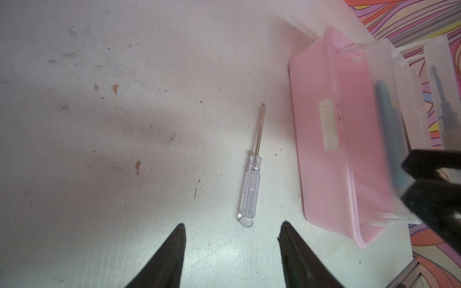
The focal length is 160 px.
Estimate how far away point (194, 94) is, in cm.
17.3
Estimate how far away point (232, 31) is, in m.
0.214
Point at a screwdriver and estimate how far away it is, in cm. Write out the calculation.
Position in the image: (252, 175)
Edges: (245, 227), (262, 104)
Size in pixels = √((262 − 245)² + (227 − 104)²) = 124 px
Physical size ≈ 14.8 cm
Depth = focal length × physical size / size in pixels = 160 × 14.8 / 124 = 19.1 cm
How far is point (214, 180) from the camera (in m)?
0.173
